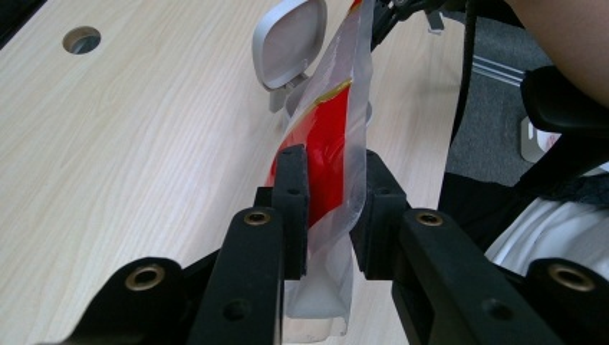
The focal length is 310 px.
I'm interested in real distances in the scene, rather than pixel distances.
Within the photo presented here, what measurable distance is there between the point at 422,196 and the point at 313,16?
237 millimetres

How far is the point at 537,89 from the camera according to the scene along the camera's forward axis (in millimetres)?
376

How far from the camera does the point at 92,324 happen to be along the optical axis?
0.164ft

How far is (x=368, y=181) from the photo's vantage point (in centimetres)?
9.1

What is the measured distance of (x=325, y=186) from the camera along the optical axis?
98 millimetres

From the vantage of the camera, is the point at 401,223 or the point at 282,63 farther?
the point at 282,63

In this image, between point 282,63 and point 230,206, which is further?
point 230,206

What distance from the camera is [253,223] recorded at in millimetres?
75

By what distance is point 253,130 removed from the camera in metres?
0.390

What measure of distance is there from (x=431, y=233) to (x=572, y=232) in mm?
420

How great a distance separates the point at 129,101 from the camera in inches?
15.46

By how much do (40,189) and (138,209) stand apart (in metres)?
0.112

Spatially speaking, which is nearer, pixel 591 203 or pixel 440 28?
pixel 591 203

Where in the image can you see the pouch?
[331, 144]

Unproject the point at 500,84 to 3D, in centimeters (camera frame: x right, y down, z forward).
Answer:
(76.9, -34.7, 121.4)

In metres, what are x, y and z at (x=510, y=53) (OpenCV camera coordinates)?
(0.845, -0.486, 1.266)

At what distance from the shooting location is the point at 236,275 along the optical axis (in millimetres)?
59

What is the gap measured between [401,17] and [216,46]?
0.284 metres
